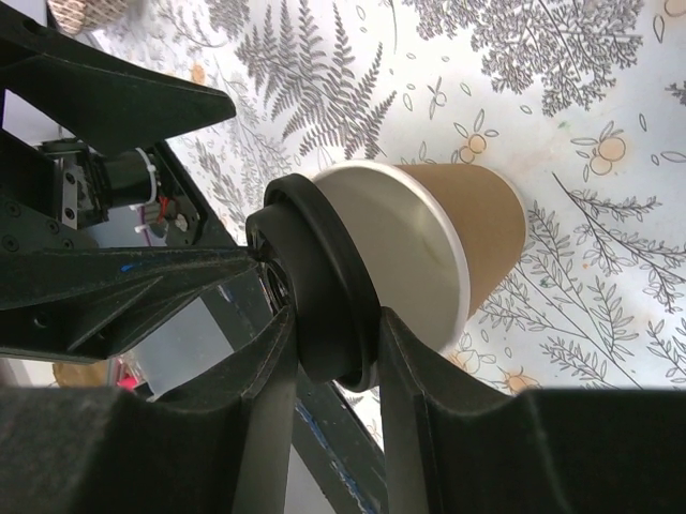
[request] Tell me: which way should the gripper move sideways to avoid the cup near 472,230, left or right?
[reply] left
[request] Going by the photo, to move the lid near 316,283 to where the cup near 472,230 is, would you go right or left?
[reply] right
